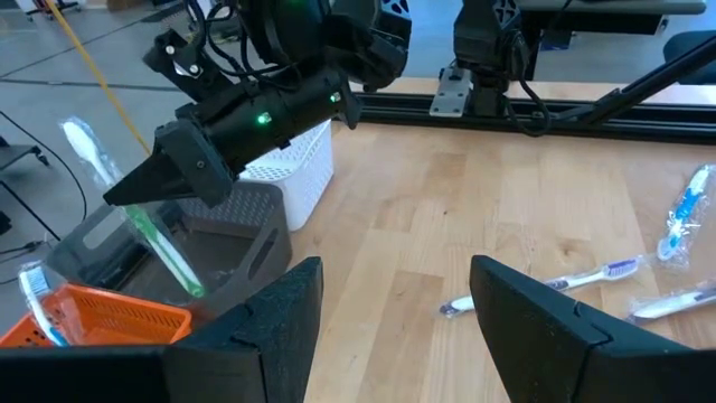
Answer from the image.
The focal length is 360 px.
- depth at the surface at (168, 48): 0.25 m
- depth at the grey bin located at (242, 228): 0.43 m
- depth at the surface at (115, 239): 0.39 m
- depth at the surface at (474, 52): 0.48 m
